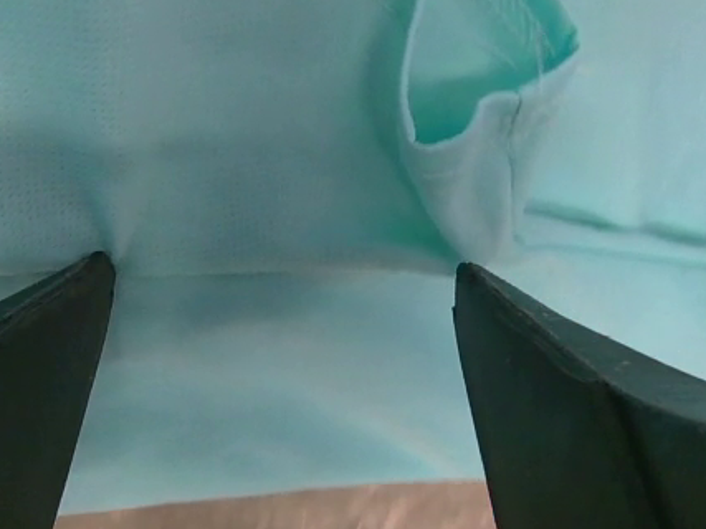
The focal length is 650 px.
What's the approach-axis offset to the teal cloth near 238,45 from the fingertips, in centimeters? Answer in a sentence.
The forward offset of the teal cloth near 238,45 from the gripper's fingertips along the gripper's pointing direction is 3.5 centimeters.
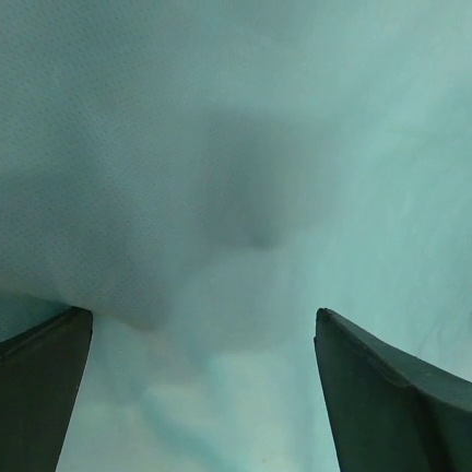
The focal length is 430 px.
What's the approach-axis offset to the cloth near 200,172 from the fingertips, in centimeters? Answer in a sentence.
The forward offset of the cloth near 200,172 from the gripper's fingertips along the gripper's pointing direction is 3.7 centimeters.
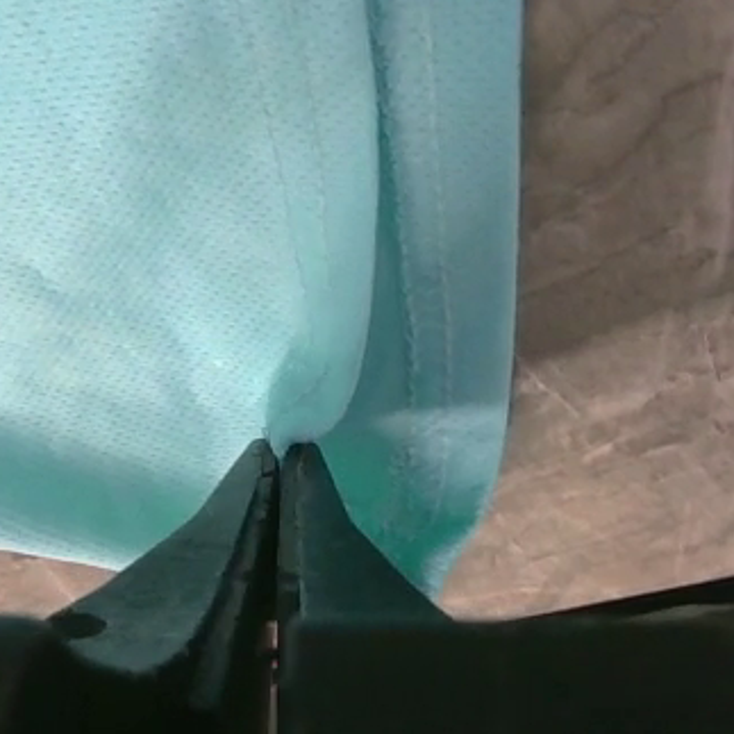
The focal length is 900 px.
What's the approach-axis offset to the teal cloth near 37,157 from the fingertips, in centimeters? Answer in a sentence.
The forward offset of the teal cloth near 37,157 from the gripper's fingertips along the gripper's pointing direction is 1.7 centimeters.
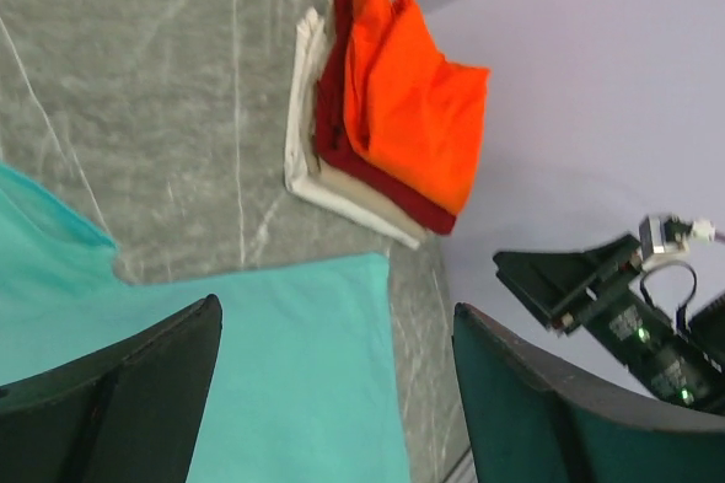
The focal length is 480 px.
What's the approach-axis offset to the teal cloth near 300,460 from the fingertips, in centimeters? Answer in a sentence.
The forward offset of the teal cloth near 300,460 from the gripper's fingertips along the gripper's pointing direction is 7.1 centimeters.
